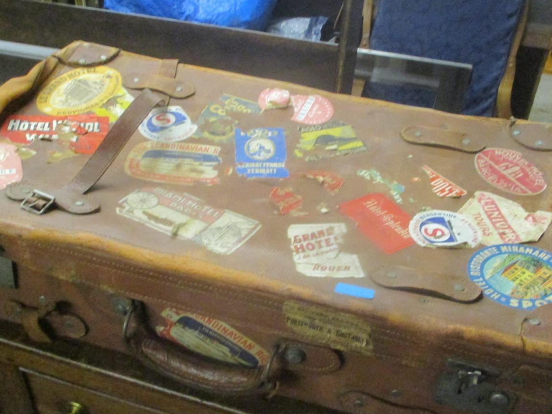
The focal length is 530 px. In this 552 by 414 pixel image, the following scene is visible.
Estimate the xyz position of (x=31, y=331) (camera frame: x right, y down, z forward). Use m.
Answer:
(-0.37, 0.19, 0.80)

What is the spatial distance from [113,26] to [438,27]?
102 centimetres

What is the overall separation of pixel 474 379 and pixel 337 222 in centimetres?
26

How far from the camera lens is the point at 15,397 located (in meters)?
0.92

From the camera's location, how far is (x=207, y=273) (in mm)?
640

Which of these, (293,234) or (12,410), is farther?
(12,410)

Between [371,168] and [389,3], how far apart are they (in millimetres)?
1135

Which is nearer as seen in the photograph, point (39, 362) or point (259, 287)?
point (259, 287)

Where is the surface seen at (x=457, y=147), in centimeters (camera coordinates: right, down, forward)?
(28, -9, 84)

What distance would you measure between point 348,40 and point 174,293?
0.67 metres

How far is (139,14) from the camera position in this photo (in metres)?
1.36

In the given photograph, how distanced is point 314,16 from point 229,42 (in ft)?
1.78

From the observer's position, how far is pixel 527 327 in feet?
1.91

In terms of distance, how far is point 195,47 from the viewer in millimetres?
1313

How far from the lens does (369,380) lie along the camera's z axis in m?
0.69

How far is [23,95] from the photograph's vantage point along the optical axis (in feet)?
2.91

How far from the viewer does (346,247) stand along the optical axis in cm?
69

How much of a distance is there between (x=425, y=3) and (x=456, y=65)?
1.89ft

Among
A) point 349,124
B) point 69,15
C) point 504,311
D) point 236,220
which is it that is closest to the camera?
point 504,311

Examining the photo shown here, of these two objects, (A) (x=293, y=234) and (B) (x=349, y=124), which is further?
(B) (x=349, y=124)

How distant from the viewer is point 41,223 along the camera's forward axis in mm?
692

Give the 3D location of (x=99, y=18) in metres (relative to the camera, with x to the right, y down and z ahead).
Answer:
(-0.43, -0.46, 1.32)

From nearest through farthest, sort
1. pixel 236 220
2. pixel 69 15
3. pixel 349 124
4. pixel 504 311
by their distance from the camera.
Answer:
pixel 504 311 < pixel 236 220 < pixel 349 124 < pixel 69 15
